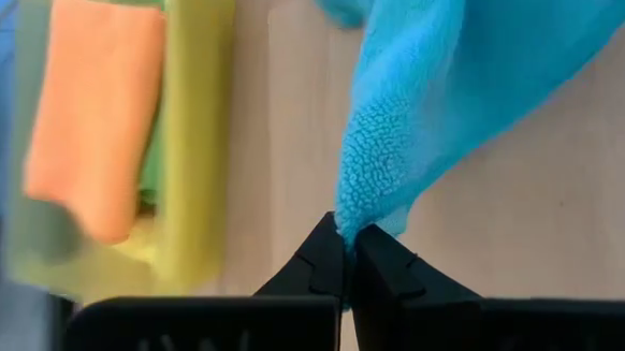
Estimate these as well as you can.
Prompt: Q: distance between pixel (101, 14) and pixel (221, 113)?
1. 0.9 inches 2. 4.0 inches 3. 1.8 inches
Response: 2

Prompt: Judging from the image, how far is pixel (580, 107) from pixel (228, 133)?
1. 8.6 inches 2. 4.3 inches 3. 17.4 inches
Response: 1

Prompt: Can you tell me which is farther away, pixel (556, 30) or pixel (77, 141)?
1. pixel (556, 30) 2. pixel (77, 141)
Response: 2

